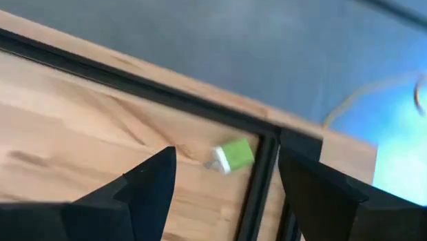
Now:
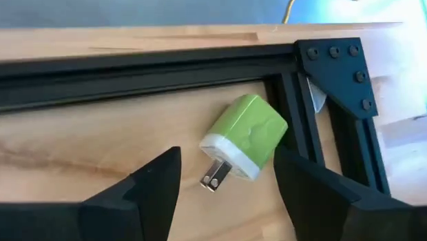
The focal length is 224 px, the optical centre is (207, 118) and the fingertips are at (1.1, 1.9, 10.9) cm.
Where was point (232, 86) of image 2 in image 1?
[242, 130]
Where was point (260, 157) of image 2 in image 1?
[233, 163]
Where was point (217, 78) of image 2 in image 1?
[235, 123]
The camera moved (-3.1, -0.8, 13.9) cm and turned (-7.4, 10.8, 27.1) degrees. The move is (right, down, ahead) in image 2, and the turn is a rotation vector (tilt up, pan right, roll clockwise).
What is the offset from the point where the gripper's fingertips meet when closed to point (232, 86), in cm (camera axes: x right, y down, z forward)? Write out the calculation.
Match in image 1: (242, 130)
Lens distortion: small
With the camera's turn undone = (242, 130) rotated by (7.4, -10.8, -27.1) degrees = (196, 95)
Shift in x = 196 - 232 = -36 px
Pixels from centre = 196 - 207 = -11 px
Depth = (focal length · move right - pixels from centre · move ahead) / shift = (224 · (-3.1) - (-11) · 13.9) / (-36) = (-694.4 - (-152.9)) / (-36) = -541.5 / (-36) = 15.0 cm
Right of the camera = (x - centre x) · depth / focal length = (232 - 207) · 15.0 / 224 = 1.7 cm
Down from the camera = (y - centre y) · depth / focal length = (86 - 118) · 15.0 / 224 = -2.1 cm
From the fingertips = (right, down, depth) - fingertips = (1.7, -2.1, 15.0) - (1.1, 1.9, 10.9) = (0.6, -4.0, 4.1) cm
Would the fingertips close on that exact spot? no
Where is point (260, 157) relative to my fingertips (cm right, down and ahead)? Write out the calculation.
Match in image 1: (233, 163)
Lens distortion: small
With the camera's turn undone = (233, 163) rotated by (7.4, -10.8, -27.1) degrees = (203, 128)
Shift in x = 203 - 260 = -57 px
Pixels from centre = 203 - 207 = -4 px
Depth = (focal length · move right - pixels from centre · move ahead) / shift = (224 · (-3.1) - (-4) · 13.9) / (-57) = (-694.4 - (-55.6)) / (-57) = -638.8 / (-57) = 11.2 cm
Right of the camera = (x - centre x) · depth / focal length = (260 - 207) · 11.2 / 224 = 2.6 cm
Down from the camera = (y - centre y) · depth / focal length = (157 - 118) · 11.2 / 224 = 1.9 cm
From the fingertips = (right, down, depth) - fingertips = (2.6, 1.9, 11.2) - (1.1, 1.9, 10.9) = (1.5, 0.0, 0.3) cm
Would the fingertips close on that exact spot? yes
